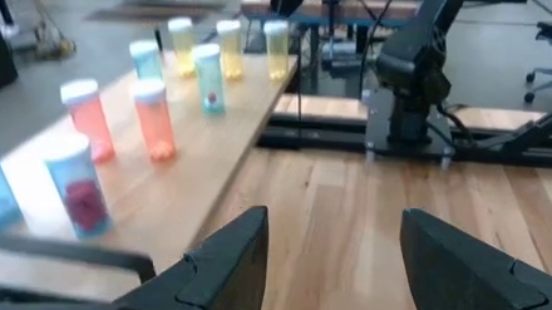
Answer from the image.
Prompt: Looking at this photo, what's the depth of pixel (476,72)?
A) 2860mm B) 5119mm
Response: A

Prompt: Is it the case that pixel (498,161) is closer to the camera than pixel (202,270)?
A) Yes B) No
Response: B

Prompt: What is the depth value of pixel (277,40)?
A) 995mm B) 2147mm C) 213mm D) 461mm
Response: D

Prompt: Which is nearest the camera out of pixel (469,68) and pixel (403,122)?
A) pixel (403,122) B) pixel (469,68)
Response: A

